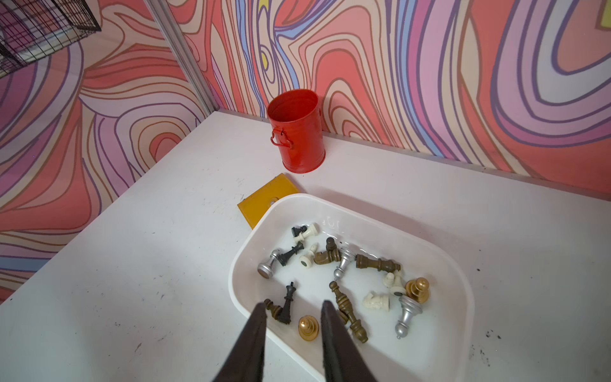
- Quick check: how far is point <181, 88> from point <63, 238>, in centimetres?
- 46 centimetres
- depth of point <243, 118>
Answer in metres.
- 0.61 metres
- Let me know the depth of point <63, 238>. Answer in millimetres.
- 505 millimetres
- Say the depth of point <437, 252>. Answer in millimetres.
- 233 millimetres
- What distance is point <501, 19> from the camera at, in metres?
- 0.26 metres
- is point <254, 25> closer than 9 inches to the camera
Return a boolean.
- false
